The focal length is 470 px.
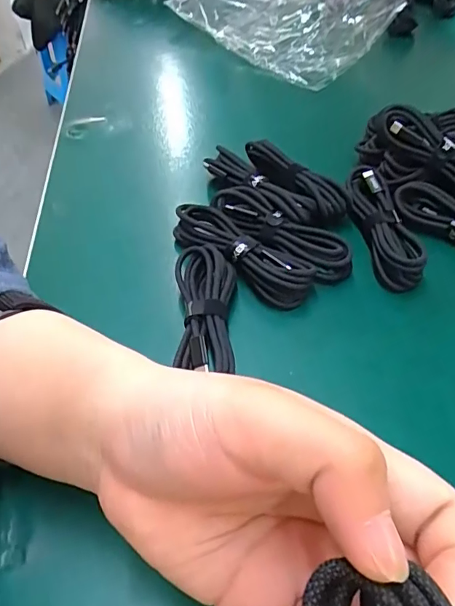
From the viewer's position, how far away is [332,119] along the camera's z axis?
575 millimetres

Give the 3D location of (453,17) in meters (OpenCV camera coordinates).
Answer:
(0.311, -0.393, 0.663)

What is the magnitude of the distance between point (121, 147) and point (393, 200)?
252 millimetres

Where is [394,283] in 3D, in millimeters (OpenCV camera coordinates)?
(110, -13, 314)

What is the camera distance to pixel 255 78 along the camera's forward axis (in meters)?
0.543

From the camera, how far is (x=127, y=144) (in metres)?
0.453

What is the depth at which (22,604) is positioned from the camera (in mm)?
198

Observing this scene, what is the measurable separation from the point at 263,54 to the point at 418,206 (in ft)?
1.068

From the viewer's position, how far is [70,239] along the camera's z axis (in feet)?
1.400

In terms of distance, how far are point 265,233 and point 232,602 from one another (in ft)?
0.788

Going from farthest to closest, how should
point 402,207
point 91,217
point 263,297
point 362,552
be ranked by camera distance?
point 91,217 > point 402,207 > point 263,297 > point 362,552

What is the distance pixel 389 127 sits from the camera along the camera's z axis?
1.242ft

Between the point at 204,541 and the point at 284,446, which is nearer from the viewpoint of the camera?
the point at 284,446

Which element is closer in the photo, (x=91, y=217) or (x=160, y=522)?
(x=160, y=522)

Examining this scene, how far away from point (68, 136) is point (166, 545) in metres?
0.424

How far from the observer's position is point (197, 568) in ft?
0.473

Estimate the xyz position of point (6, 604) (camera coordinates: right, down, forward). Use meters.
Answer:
(-0.095, 0.130, 0.198)

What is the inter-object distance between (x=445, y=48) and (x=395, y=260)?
1.748ft

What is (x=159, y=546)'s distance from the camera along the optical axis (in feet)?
0.482

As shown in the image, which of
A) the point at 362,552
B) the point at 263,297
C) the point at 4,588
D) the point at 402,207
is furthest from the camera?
the point at 402,207

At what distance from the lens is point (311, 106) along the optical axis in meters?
0.537

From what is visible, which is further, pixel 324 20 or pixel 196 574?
pixel 324 20

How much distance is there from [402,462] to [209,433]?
0.061 m
